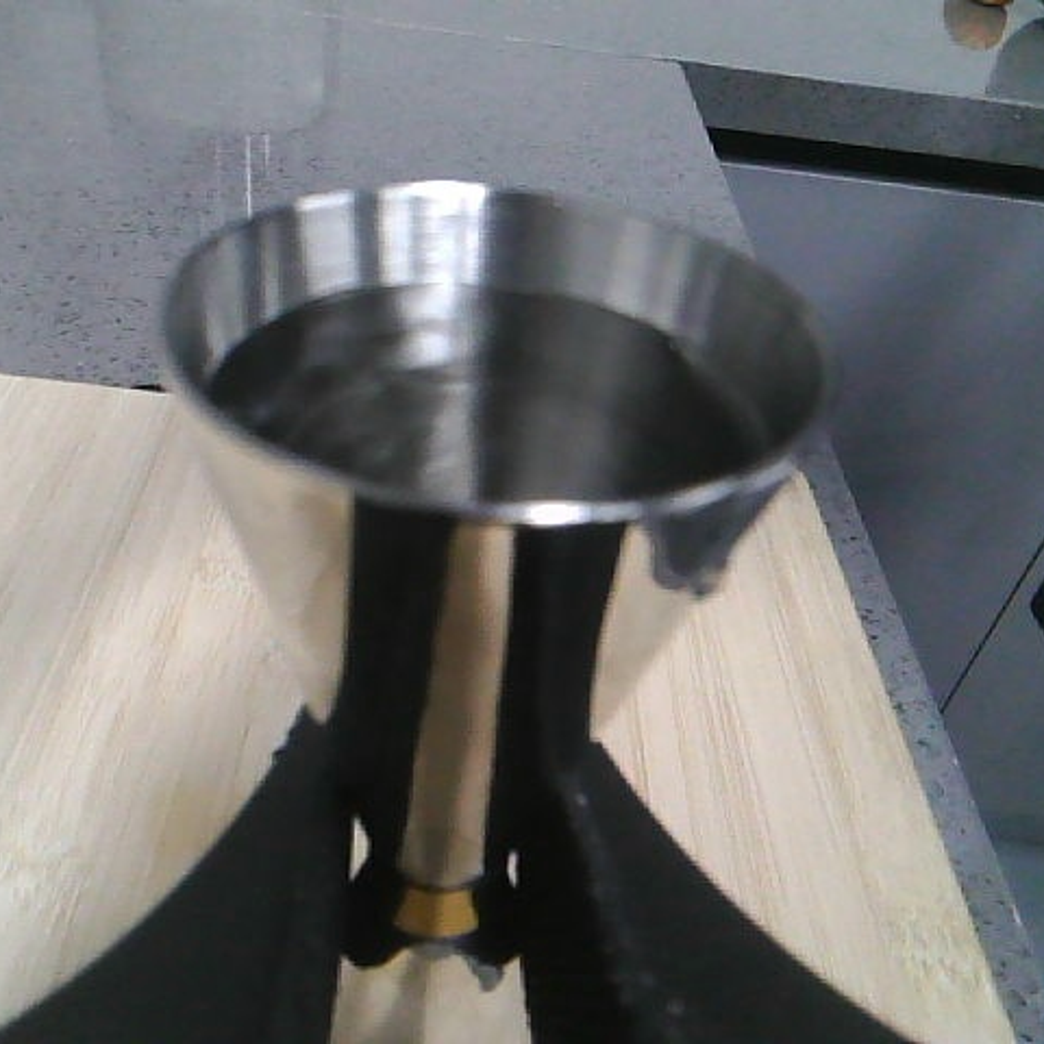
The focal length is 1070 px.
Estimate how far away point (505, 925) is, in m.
0.075
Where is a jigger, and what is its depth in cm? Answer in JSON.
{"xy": [499, 418], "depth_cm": 10.7}
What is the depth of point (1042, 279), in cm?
78.1
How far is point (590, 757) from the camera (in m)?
0.095
